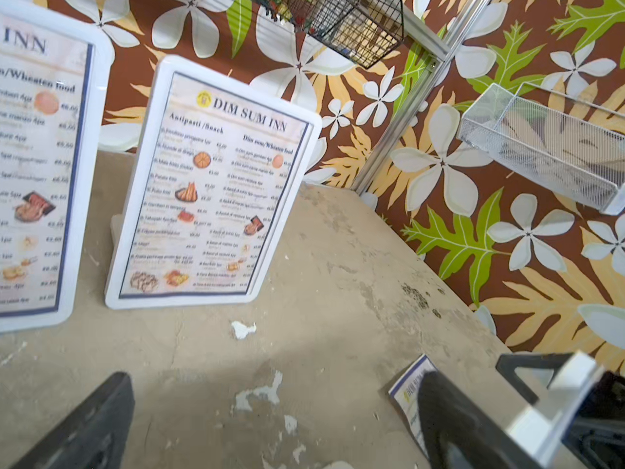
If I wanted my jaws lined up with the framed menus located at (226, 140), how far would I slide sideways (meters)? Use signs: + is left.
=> 0.049
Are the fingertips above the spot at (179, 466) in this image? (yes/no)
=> yes
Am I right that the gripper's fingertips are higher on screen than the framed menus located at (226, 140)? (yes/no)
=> no
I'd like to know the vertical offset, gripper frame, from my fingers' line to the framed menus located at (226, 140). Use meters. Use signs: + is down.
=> -0.004
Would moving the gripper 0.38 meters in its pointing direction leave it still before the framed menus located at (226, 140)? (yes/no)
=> no
